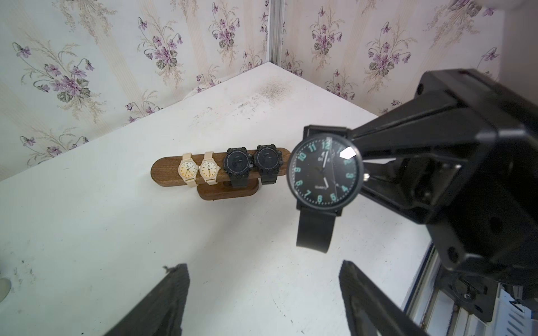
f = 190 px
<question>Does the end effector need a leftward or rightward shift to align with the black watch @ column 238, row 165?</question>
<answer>left</answer>
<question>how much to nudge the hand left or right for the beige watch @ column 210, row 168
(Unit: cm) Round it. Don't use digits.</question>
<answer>left by ten centimetres</answer>
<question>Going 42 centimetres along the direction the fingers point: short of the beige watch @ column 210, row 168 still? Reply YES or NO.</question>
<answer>NO</answer>
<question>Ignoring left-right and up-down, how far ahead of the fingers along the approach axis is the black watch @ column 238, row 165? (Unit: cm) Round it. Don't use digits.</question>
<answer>twenty-three centimetres</answer>
